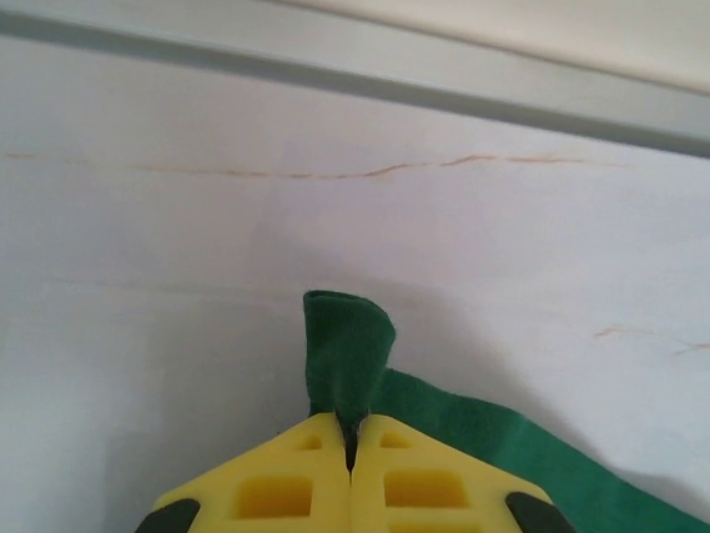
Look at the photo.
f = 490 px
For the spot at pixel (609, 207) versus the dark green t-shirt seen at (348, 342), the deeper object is the spot at pixel (609, 207).
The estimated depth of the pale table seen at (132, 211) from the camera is 128 millimeters.
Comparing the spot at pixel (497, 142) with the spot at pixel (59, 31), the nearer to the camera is the spot at pixel (59, 31).
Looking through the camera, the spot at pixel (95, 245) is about 124 millimeters away.
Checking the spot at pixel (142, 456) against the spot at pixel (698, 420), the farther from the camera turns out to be the spot at pixel (698, 420).
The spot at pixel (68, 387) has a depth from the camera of 118 millimeters.
